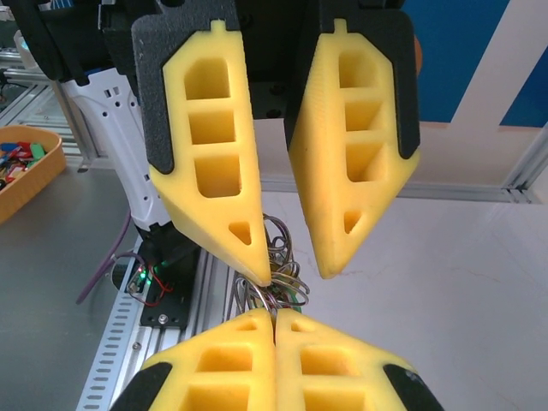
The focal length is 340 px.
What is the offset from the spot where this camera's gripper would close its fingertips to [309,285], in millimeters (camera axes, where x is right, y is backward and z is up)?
(61, -472, -101)

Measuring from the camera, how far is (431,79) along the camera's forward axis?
25.45 inches

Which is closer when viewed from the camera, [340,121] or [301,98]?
[340,121]

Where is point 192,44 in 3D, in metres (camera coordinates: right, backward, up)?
(-0.019, -0.080, 0.038)

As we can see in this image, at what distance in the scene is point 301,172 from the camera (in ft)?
0.38

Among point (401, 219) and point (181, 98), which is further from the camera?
point (401, 219)

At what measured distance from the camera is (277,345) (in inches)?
2.79

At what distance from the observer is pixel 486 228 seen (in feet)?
2.24

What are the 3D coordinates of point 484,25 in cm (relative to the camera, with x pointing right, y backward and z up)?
(36.8, -57.8, 31.3)

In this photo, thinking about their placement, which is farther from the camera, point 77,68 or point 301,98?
point 77,68

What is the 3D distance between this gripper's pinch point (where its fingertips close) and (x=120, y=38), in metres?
0.10

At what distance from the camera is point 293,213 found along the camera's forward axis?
0.68 meters

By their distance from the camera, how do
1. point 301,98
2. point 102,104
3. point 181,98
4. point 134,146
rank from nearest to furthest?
point 181,98 → point 301,98 → point 102,104 → point 134,146

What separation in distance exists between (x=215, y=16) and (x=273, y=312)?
0.07m

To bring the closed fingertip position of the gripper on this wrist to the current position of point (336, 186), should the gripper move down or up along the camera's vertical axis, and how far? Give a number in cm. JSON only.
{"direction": "up", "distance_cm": 3.9}

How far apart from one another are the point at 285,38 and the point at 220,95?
3.7cm

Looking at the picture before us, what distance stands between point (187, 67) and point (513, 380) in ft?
2.00

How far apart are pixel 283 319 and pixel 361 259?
0.56 m

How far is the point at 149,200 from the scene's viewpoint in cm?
42.7

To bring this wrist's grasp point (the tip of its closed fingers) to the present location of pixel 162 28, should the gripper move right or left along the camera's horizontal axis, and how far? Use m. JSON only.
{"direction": "left", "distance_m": 0.027}

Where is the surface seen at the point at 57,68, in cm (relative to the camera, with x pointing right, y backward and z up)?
(-21.7, -33.7, 13.8)

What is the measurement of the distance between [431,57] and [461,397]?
1.840 feet

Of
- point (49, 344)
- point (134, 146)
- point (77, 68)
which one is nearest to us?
point (77, 68)

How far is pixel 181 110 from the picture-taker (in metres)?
0.08

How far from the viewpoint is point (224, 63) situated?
82mm

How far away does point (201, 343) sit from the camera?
0.234 ft

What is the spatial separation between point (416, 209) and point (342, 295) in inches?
11.14
